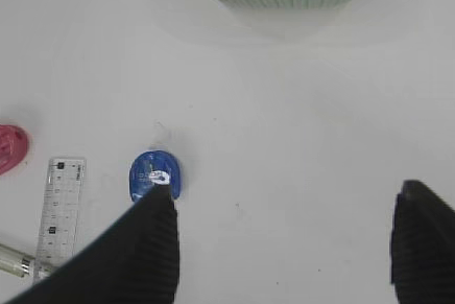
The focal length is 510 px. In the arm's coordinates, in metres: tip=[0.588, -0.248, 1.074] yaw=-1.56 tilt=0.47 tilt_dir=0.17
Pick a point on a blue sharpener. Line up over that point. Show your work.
Blue sharpener: at (151, 174)
Spot straight below the gripper: (302, 133)
Gap right in the image ≈ -0.115 m
Gap up in the image ≈ -0.031 m
Image right, in the arm's axes = (cos(yaw), sin(yaw)) = (cos(-1.56), sin(-1.56)) = (0.011, -1.000)
Image up, in the arm's axes = (-sin(yaw), cos(yaw)) = (1.000, 0.011)
Move = gap right × image right + gap up × image up = -0.115 × (0.011, -1.000) + (-0.031) × (1.000, 0.011) = (-0.032, 0.115) m
Target = tip + move = (0.588, -0.248) + (-0.032, 0.115) = (0.556, -0.133) m
Length of the move = √((-0.032)² + 0.115²) = 0.119 m
Lined up before moving (within 0.02 m)? 0.119 ≥ 0.02, so no
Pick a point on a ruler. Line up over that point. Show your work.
Ruler: at (60, 210)
Spot straight below the gripper: (302, 133)
Gap right in the image ≈ -0.193 m
Gap up in the image ≈ -0.060 m
Image right, in the arm's axes = (cos(yaw), sin(yaw)) = (cos(-1.56), sin(-1.56)) = (0.011, -1.000)
Image up, in the arm's axes = (-sin(yaw), cos(yaw)) = (1.000, 0.011)
Move = gap right × image right + gap up × image up = -0.193 × (0.011, -1.000) + (-0.060) × (1.000, 0.011) = (-0.062, 0.192) m
Target = tip + move = (0.588, -0.248) + (-0.062, 0.192) = (0.526, -0.056) m
Length of the move = √((-0.062)² + 0.192²) = 0.202 m
Lined up before moving (within 0.02 m)? 0.202 ≥ 0.02, so no
